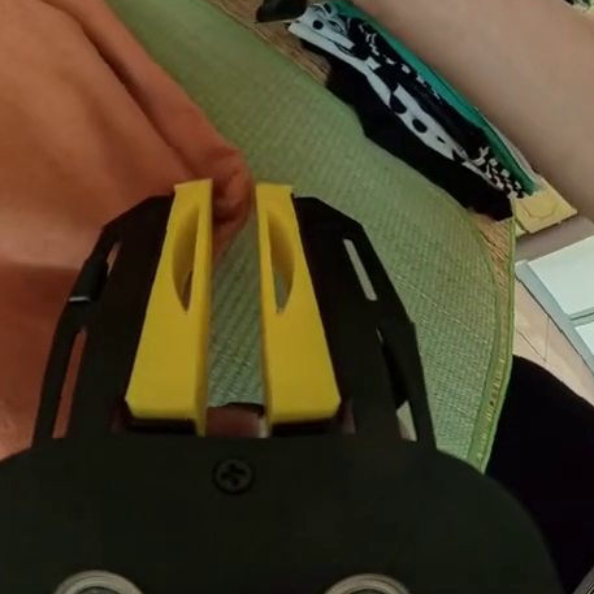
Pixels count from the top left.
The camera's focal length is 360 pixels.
**Which one is closer up, point (471, 151) or point (338, 195)?**
Point (338, 195)

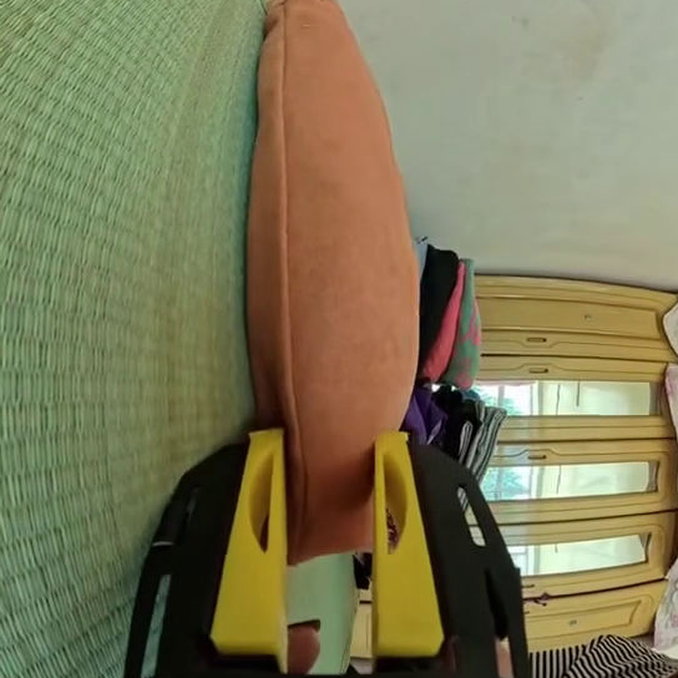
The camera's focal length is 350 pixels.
**Which one is closer up, point (444, 347) or point (623, 474)?**
Point (444, 347)

